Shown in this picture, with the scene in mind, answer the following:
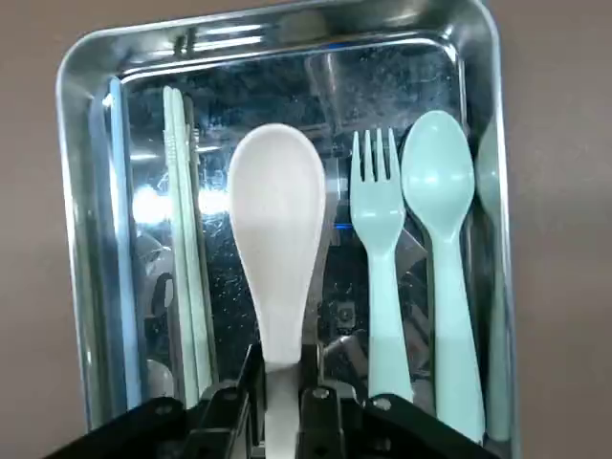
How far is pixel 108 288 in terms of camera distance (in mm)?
202

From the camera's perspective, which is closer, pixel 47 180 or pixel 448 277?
pixel 448 277

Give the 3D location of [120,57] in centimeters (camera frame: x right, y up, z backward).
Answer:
(-9.5, 8.8, -18.6)

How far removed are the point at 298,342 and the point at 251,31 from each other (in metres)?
0.145

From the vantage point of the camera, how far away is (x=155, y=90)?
195 millimetres

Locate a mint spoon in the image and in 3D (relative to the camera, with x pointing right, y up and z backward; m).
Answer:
[445, 230], at (0.064, 0.000, -0.170)

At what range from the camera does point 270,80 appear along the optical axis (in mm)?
187

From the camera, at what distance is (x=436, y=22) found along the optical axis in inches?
6.68

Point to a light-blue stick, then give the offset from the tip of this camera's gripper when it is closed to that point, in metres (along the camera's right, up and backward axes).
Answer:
[125,249], offset (-0.091, 0.045, -0.046)

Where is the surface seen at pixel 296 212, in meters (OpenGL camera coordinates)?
(-0.004, 0.007, -0.144)

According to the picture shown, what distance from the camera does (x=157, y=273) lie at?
20.1 centimetres

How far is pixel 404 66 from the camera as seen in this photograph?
178 mm

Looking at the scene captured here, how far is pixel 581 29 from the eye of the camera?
0.171 m

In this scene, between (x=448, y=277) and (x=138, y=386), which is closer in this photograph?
(x=448, y=277)

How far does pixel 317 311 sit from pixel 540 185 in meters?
0.124

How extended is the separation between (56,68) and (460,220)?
0.757ft

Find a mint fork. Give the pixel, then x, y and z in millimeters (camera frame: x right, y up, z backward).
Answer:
(382, 240), at (35, -4, -176)

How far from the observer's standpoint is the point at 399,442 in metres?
0.091

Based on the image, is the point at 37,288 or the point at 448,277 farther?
the point at 37,288

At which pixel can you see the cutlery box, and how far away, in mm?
(250, 23), 171 mm

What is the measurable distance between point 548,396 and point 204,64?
239mm
